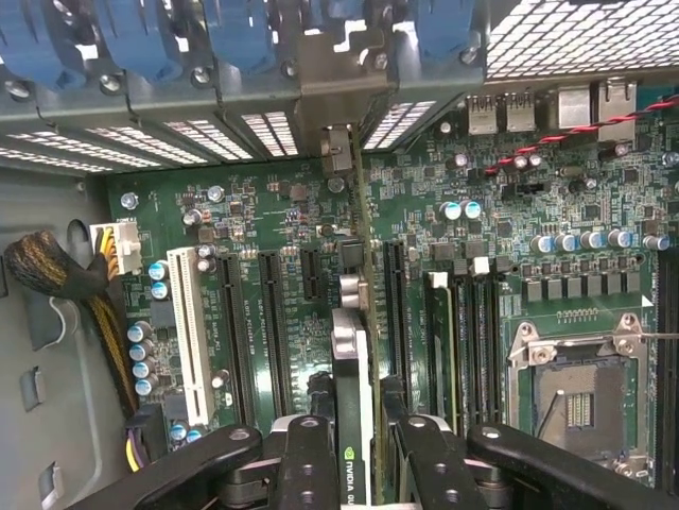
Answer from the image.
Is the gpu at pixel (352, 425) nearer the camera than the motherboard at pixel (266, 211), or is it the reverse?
Pretty sure it's the gpu.

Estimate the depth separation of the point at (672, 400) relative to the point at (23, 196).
70 mm behind.

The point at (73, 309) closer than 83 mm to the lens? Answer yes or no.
no

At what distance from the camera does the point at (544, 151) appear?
Estimated at 207 mm.

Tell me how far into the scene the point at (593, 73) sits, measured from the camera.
Its depth is about 169 mm.

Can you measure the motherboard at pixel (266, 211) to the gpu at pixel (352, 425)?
About 111 mm, straight-line.

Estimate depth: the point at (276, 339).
It's about 211 mm away.

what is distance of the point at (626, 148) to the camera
Around 199 mm.

